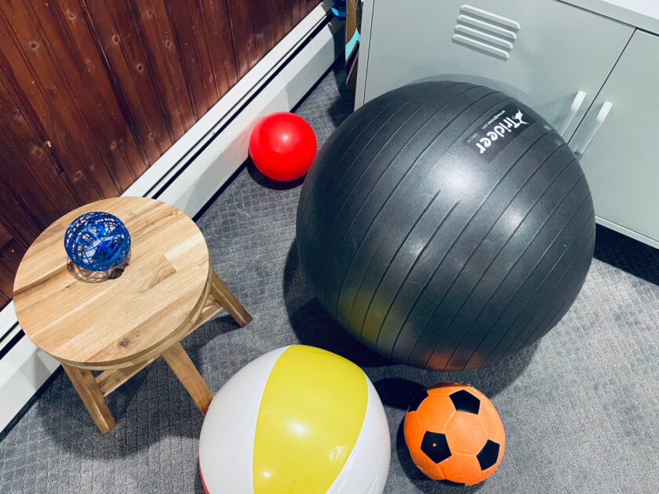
- For my depth test, please say which of the red rubber ball at [282, 146] and the blue flying orb toy is the farther object.
- My answer is the red rubber ball.
- For my depth test, please say which of the orange soccer ball at [454, 434] and the point at [618, 356] is the farther object.
- My answer is the point at [618, 356].
- depth from camera for the stool leg at [188, 375]
- Depth: 1.4 m.
- How far back from the lens is the point at [348, 150]?
- 1.3 m or so.
- what depth is the point at [271, 405] at
- Close to 1.2 m.
- How far away from the viewer does the point at [481, 339] sit?
- It's 1.2 m away.
- How far off is the stool leg at [188, 375] from the blue flying orb toy at [97, 241]?
- roughly 0.3 m
